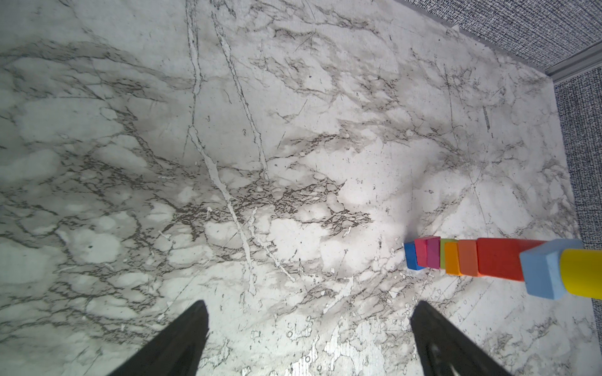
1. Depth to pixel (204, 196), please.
192 mm
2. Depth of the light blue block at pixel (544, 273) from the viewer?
145 mm
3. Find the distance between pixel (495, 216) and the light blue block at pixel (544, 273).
256 mm
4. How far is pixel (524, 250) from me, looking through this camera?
160 mm
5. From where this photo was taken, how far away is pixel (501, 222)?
357 mm
